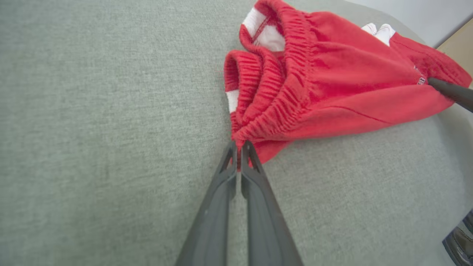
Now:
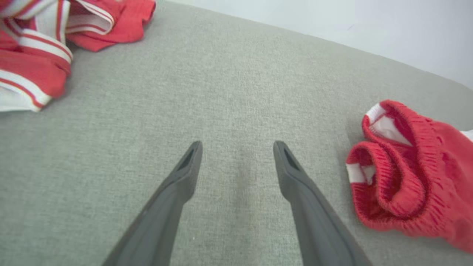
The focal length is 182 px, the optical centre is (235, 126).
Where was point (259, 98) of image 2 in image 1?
[114, 51]
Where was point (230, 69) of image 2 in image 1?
[67, 18]
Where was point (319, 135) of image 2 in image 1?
[211, 86]
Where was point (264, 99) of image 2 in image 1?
[122, 52]
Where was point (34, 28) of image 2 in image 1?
out of view
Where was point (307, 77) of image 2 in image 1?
[194, 13]
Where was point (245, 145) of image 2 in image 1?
[86, 128]
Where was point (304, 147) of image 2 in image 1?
[188, 107]
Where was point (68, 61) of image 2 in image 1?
out of view
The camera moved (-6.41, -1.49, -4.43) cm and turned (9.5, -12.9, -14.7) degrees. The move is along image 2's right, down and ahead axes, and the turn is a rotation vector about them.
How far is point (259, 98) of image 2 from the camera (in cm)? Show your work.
In image 1: (114, 51)
Lens distortion: small
Without the rotation = (114, 51) rotated by (-9.5, 12.9, 14.7) degrees = (186, 71)
Shift in x = 186 - 259 = -73 px
Pixels from centre = 186 - 235 = -49 px
Depth = (focal length × move right - pixels from centre × move ahead) / shift = (182 × (-6.41) - (-49) × (-4.43)) / (-73) = (-1166.62 - 217.07) / (-73) = -1383.69 / (-73) = 19.0 cm
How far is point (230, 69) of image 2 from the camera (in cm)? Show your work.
In image 1: (67, 18)
Lens distortion: too large to triangulate
Depth ≈ 20.7 cm
